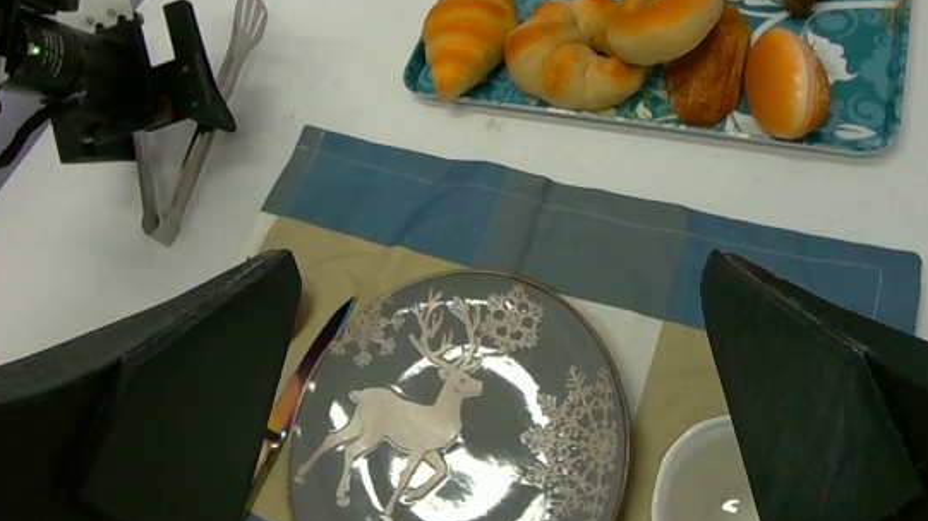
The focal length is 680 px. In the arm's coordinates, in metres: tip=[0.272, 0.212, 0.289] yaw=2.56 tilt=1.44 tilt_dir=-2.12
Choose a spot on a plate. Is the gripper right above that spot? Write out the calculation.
Plate: at (518, 353)
Where the gripper would land: (625, 468)
Gap right in the image ≈ -0.060 m
Gap up in the image ≈ 0.072 m
Image right, in the arm's axes = (cos(yaw), sin(yaw)) = (cos(2.56), sin(2.56)) = (-0.836, 0.549)
Image up, in the arm's axes = (-sin(yaw), cos(yaw)) = (-0.549, -0.836)
Move = gap right × image right + gap up × image up = -0.060 × (-0.836, 0.549) + 0.072 × (-0.549, -0.836) = (0.011, -0.093) m
Target = tip + move = (0.272, 0.212) + (0.011, -0.093) = (0.283, 0.119) m
Distance to move = √(0.011² + (-0.093)²) = 0.094 m
Lined up (within 0.02 m)? 0.094 ≥ 0.02, so no
